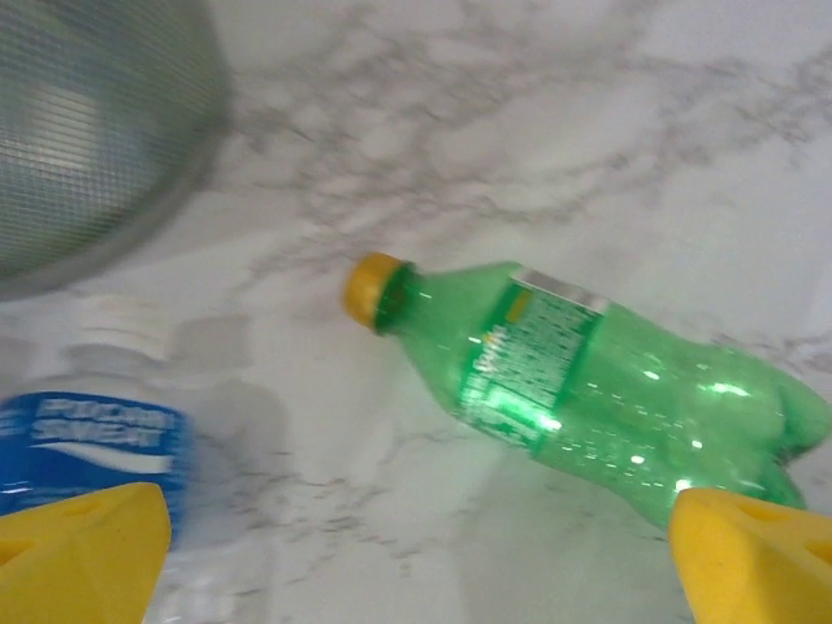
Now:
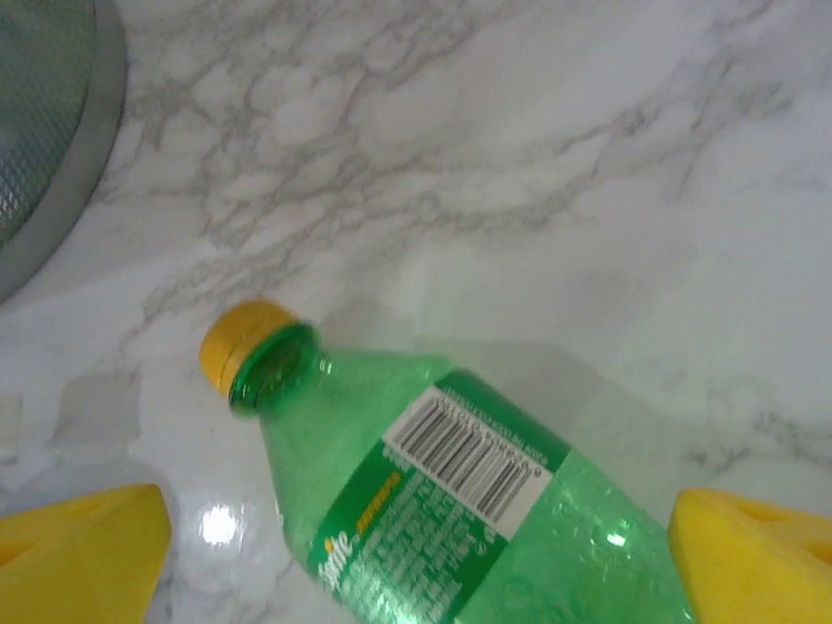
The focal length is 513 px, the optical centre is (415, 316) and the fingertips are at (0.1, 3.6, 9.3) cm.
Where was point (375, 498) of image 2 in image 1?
[512, 306]
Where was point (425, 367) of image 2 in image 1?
[509, 269]
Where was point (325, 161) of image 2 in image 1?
[404, 172]
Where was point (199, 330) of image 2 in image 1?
[305, 285]
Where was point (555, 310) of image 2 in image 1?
[579, 269]
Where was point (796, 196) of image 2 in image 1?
[720, 210]
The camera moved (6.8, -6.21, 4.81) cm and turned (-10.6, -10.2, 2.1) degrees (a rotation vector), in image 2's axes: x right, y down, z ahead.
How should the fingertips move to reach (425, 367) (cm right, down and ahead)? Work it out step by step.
Match in image 1: (509, 269)
Lens distortion: small
Without the rotation = (509, 269) rotated by (10.6, 10.2, -2.1) degrees = (610, 160)
Parallax in y = 160 - 367 = -207 px
Pixels from centre = 160 - 316 = -156 px
Depth = (focal length × move down - pixels from centre × move ahead) / parallax = (513 × (-6.21) - (-156) × 4.81) / (-207) = (-3185.73 - (-750.36)) / (-207) = -2435.37 / (-207) = 11.8 cm
Right of the camera = (x - centre x) × depth / focal length = (425 - 415) × 11.8 / 513 = 0.2 cm
Down from the camera = (y - centre y) × depth / focal length = (367 - 316) × 11.8 / 513 = 1.2 cm
Offset = (right, down, depth) - fingertips = (0.2, 1.2, 11.8) - (0.1, 3.6, 9.3) = (0.1, -2.4, 2.5) cm
Between the fingers? no
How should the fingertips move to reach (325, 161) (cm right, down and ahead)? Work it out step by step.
Match in image 1: (404, 172)
Lens distortion: small
Without the rotation = (404, 172) rotated by (10.6, 10.2, -2.1) degrees = (491, 59)
Parallax in x = 491 - 325 = 166 px
Pixels from centre = 491 - 415 = 76 px
Depth = (focal length × move right - pixels from centre × move ahead) / parallax = (513 × 6.8 - 76 × 4.81) / 166 = (3488.4 - 365.56) / 166 = 3122.84 / 166 = 18.8 cm
Right of the camera = (x - centre x) × depth / focal length = (325 - 415) × 18.8 / 513 = -3.3 cm
Down from the camera = (y - centre y) × depth / focal length = (161 - 316) × 18.8 / 513 = -5.7 cm
Offset = (right, down, depth) - fingertips = (-3.3, -5.7, 18.8) - (0.1, 3.6, 9.3) = (-3.4, -9.3, 9.5) cm
Between the fingers? no
